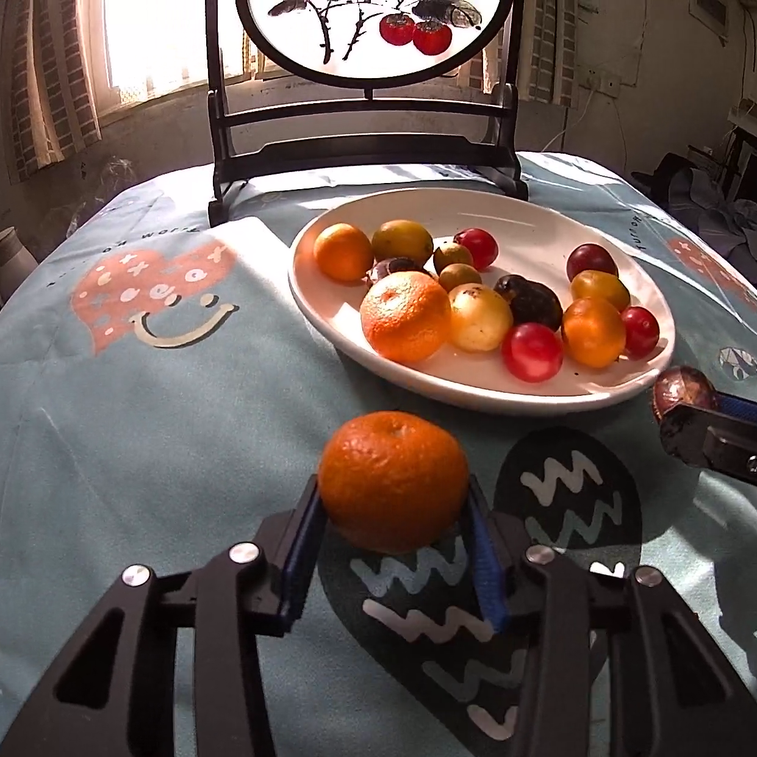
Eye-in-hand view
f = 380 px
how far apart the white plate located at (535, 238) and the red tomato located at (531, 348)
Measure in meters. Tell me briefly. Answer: Close to 0.183 meters.
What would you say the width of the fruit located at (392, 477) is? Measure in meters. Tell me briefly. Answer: Around 0.044 meters across.
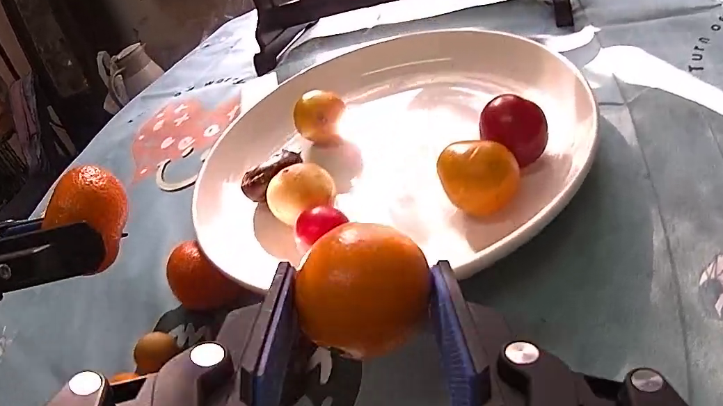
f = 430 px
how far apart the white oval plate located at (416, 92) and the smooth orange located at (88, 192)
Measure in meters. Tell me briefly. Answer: Close to 0.248 meters.
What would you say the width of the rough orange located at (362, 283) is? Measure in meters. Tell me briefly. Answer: Around 0.035 meters across.
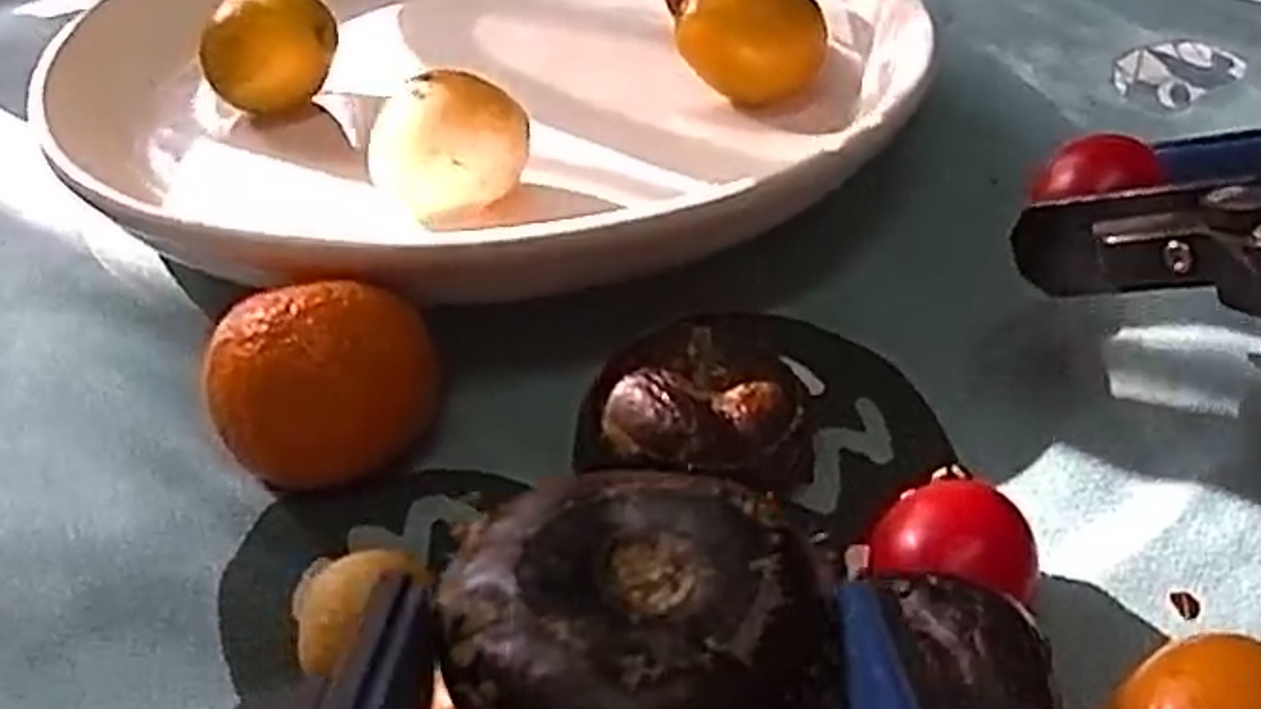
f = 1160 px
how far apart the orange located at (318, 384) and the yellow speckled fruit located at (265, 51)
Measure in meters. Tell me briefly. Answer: Close to 0.139 meters.
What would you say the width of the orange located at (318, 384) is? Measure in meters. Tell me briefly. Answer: Around 0.045 meters across.
